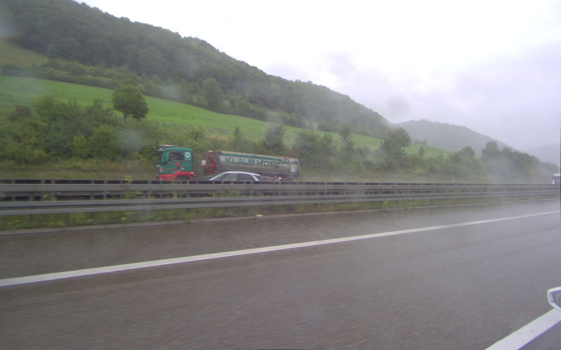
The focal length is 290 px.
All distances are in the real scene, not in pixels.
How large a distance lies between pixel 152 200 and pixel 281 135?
106 ft

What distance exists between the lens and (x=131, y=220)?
27.6 ft

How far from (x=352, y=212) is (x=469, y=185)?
431 inches

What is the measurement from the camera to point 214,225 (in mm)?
9673

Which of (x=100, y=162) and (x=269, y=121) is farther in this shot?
(x=269, y=121)

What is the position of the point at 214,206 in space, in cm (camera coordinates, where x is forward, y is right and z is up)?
(1007, -237, -99)

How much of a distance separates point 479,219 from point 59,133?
33.0 metres

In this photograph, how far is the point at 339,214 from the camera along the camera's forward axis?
12484mm

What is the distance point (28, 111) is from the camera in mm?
31479

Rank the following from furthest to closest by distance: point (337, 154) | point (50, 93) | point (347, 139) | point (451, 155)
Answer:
point (451, 155)
point (347, 139)
point (337, 154)
point (50, 93)

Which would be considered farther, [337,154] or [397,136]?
[397,136]

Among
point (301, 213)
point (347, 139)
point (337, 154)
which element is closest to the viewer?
point (301, 213)

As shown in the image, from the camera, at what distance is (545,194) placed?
26.1m

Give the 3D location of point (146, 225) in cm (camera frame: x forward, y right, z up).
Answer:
(853, -405, -139)

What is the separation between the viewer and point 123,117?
119ft

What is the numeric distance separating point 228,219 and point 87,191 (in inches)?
164

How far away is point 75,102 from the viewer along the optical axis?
1161 inches

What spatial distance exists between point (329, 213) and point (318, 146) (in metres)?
33.7

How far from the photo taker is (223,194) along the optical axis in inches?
420

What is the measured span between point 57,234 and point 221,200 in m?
4.45

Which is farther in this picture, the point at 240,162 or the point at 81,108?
the point at 81,108

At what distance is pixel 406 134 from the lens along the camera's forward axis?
6259 cm

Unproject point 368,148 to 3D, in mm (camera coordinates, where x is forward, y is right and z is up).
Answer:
(55082, 16472, 5304)
